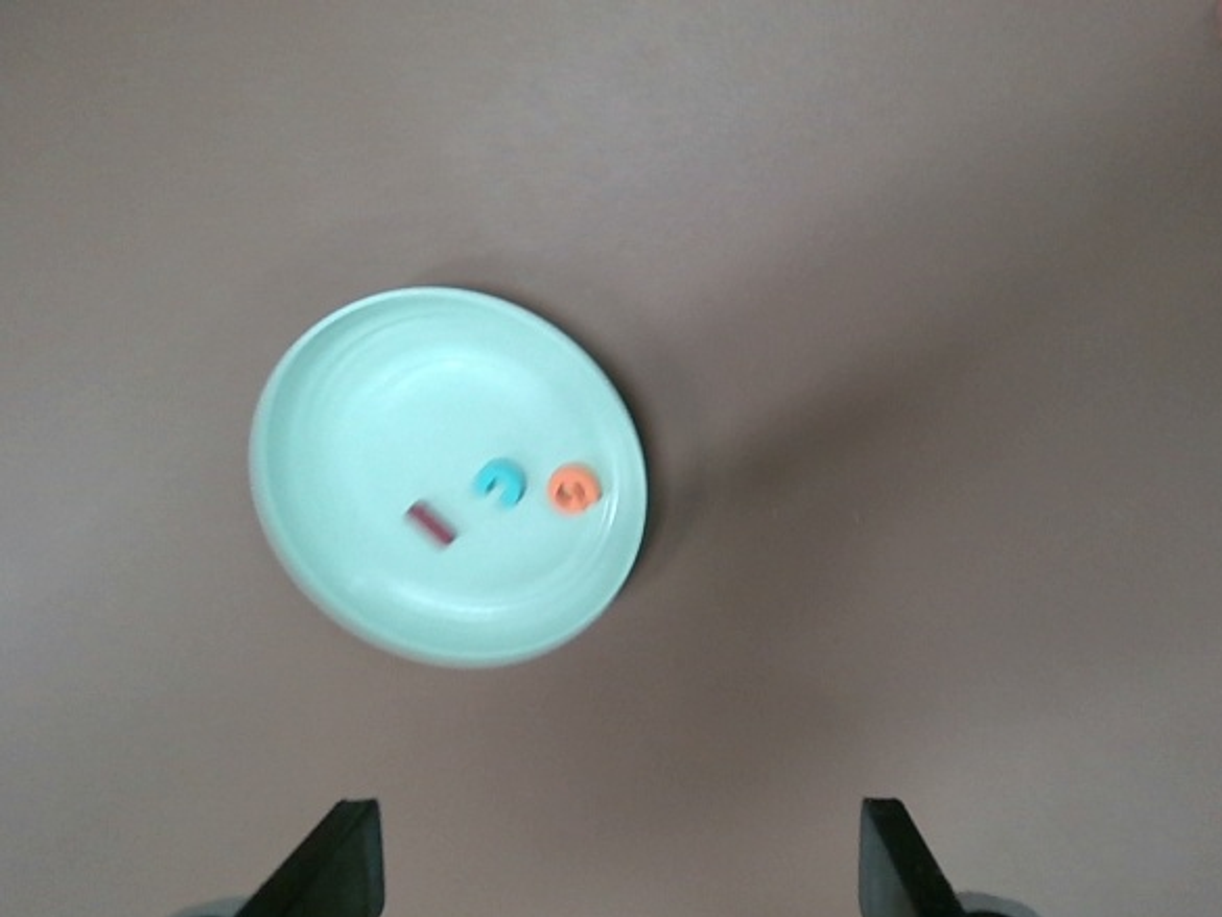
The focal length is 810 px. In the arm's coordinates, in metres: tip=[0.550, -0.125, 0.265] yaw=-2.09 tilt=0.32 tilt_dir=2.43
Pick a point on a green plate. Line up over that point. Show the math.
Green plate: at (377, 400)
Going straight down, the gripper lands at: (685, 426)
Error right in the image ≈ -0.154 m
Error up in the image ≈ 0.018 m
Image right, in the arm's axes = (cos(yaw), sin(yaw)) = (cos(-2.09), sin(-2.09)) = (-0.496, -0.868)
Image up, in the arm's axes = (-sin(yaw), cos(yaw)) = (0.868, -0.496)
Move = error right × image right + error up × image up = -0.154 × (-0.496, -0.868) + 0.018 × (0.868, -0.496) = (0.092, 0.125) m
New position = tip + move = (0.550, -0.125) + (0.092, 0.125) = (0.642, 0.000) m
Distance to move = √(0.092² + 0.125²) = 0.155 m
Already lined up (within 0.02 m)? 0.155 ≥ 0.02, so no
